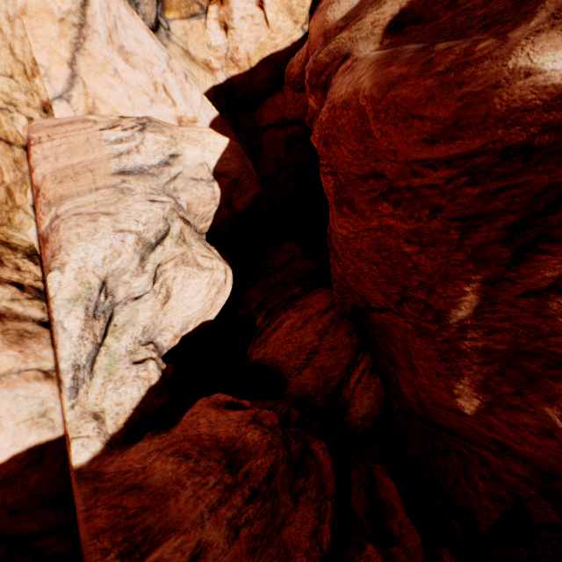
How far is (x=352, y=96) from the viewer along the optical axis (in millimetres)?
6211

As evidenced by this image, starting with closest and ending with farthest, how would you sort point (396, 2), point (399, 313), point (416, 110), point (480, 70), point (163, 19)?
point (480, 70), point (416, 110), point (399, 313), point (396, 2), point (163, 19)

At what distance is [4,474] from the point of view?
16.9 feet

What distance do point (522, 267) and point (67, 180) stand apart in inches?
386

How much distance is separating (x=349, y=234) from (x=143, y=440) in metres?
6.62

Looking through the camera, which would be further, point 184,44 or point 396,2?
point 184,44

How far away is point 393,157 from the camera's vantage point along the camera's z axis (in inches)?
219

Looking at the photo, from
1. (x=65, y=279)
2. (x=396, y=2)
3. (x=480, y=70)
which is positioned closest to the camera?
(x=480, y=70)

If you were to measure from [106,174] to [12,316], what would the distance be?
414 cm

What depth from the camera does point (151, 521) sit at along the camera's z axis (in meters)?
4.66

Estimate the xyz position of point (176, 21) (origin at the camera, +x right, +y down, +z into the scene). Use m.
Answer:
(-6.81, -16.98, 18.39)

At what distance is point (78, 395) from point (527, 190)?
8.95 meters

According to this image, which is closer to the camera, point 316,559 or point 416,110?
point 416,110

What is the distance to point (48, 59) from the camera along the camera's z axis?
9.23 metres

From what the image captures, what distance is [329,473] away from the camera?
6918 mm

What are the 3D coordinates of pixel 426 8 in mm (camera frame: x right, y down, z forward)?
(3669, -6883, 7094)

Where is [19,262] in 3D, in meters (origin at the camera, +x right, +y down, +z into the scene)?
(-7.08, -0.51, 7.62)

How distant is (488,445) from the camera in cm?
633

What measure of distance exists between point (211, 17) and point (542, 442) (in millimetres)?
27062

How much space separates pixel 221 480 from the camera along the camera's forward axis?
5391 millimetres

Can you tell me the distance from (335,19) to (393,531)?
52.6 feet

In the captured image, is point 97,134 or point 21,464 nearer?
point 21,464

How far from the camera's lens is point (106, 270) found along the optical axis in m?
6.66
